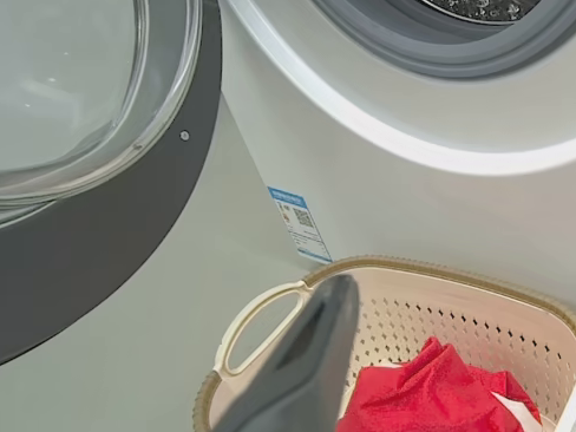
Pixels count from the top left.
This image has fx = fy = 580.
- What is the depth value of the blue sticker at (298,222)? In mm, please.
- approximately 704 millimeters
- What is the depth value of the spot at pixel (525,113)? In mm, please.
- approximately 409 millimeters
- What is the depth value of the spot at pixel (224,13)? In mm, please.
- approximately 571 millimeters
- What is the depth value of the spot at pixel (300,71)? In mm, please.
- approximately 552 millimeters
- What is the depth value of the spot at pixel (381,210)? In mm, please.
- approximately 572 millimeters
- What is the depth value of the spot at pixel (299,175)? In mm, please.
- approximately 639 millimeters
